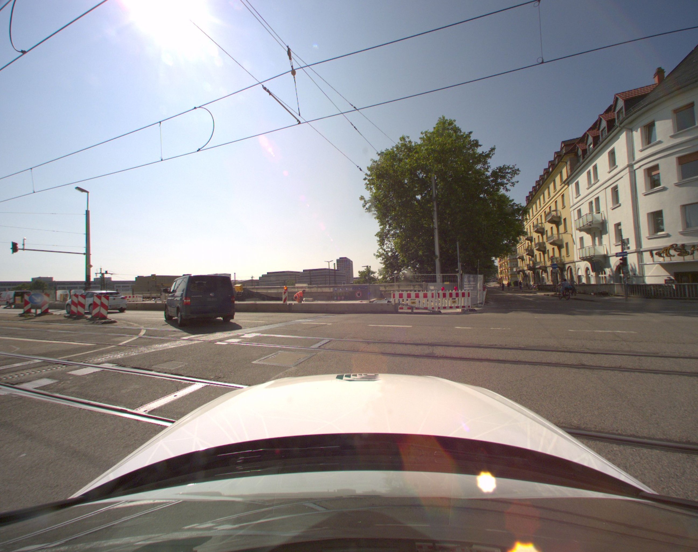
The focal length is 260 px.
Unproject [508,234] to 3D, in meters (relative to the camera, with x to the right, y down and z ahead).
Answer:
(13.23, -3.33, 22.30)

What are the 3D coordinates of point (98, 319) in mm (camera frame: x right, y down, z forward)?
(-12018, 2088, 12307)

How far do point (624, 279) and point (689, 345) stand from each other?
2621 centimetres

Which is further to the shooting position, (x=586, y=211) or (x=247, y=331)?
(x=586, y=211)

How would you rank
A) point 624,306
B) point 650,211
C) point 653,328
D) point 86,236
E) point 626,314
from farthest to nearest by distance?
point 86,236
point 650,211
point 624,306
point 626,314
point 653,328

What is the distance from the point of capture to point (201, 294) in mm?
9439

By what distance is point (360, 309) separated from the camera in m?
13.6

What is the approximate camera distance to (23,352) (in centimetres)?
614

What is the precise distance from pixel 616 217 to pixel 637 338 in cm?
2620

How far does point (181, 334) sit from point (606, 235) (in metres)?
35.9

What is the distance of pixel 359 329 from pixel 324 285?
16.8 meters

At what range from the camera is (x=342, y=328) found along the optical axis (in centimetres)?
838

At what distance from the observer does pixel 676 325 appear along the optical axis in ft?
25.1

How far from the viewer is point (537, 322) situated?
874 cm

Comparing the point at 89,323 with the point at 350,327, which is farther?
the point at 89,323

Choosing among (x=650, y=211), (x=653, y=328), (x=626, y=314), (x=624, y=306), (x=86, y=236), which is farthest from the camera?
(x=86, y=236)

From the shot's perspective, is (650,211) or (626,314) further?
(650,211)

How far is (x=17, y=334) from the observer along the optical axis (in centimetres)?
867

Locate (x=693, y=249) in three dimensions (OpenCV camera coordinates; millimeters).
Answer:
(22402, -1644, 17240)

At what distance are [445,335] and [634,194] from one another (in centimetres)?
2639

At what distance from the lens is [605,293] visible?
2110 cm

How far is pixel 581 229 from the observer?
29.5m

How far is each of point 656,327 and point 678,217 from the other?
62.5ft
